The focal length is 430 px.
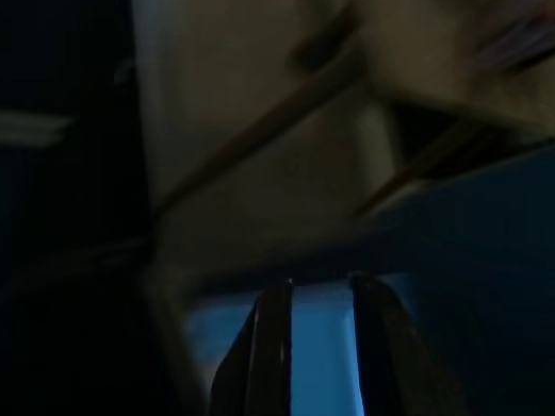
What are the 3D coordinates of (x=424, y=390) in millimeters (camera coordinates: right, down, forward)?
(24, 30, 69)

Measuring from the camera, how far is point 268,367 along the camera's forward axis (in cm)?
7.4

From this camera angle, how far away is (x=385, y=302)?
0.087 m

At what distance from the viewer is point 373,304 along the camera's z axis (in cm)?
8.7

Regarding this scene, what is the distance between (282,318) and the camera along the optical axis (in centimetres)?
8.9

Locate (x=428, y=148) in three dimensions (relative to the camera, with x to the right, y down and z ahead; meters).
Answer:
(0.350, -0.138, 0.994)

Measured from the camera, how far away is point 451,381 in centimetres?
7.3

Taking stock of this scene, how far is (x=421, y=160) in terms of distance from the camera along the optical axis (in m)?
1.009

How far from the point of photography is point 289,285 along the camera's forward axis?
105 mm

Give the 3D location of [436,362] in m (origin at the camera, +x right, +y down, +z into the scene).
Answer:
(0.028, 0.027, 0.076)

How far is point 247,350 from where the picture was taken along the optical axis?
0.080 m

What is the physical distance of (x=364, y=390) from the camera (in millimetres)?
78
